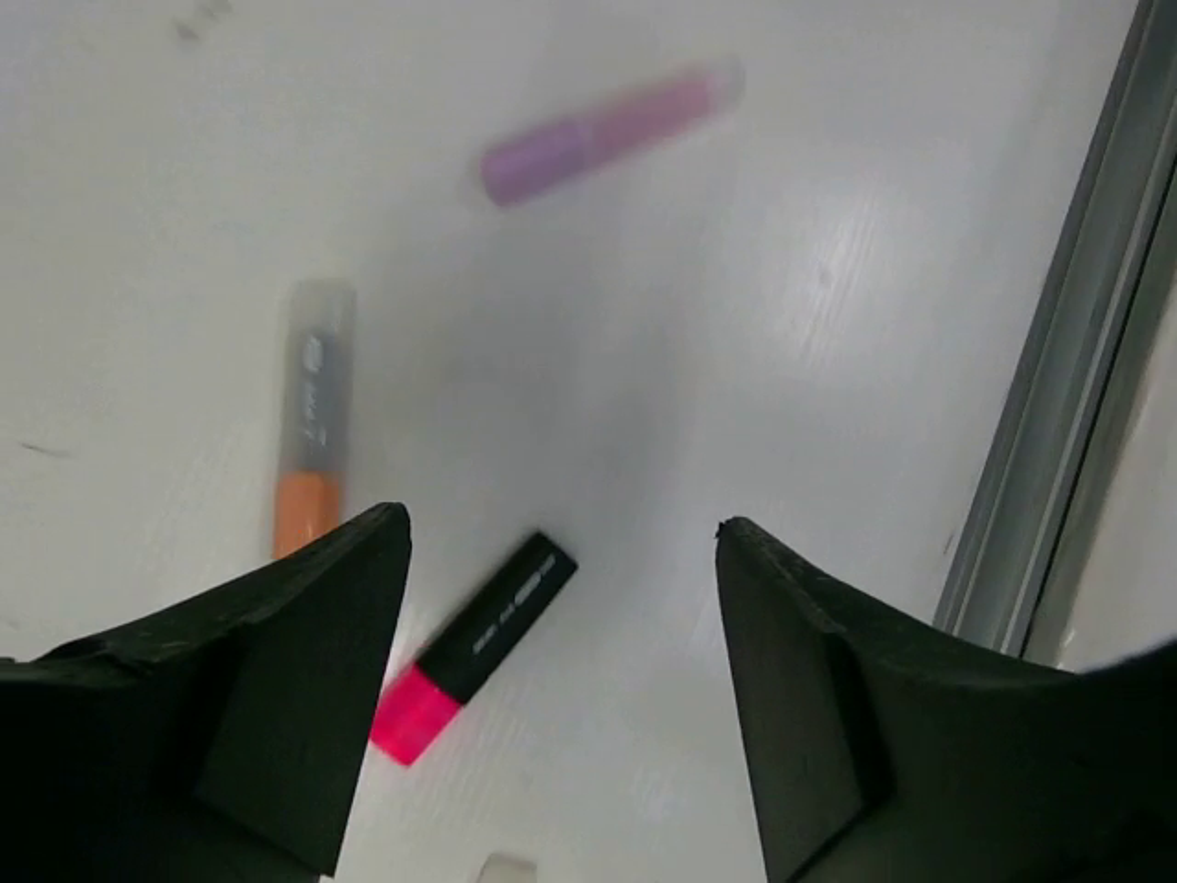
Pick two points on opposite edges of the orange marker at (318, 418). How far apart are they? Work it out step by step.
Actual size ≈ 2.5 cm
Endpoints: (283, 416), (345, 421)
Size in pixels = √((345 − 283)² + (421 − 416)²) = 62 px
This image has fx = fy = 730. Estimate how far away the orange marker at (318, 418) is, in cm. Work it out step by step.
Depth = focal length × actual size / size in pixels = 730 × 2.5 / 62 = 29.4 cm
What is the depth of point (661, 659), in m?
0.314
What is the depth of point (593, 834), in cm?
30.9
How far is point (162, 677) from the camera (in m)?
0.066
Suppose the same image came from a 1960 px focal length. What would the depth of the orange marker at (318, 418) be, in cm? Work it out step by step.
Depth = focal length × actual size / size in pixels = 1960 × 2.5 / 62 = 79.0 cm
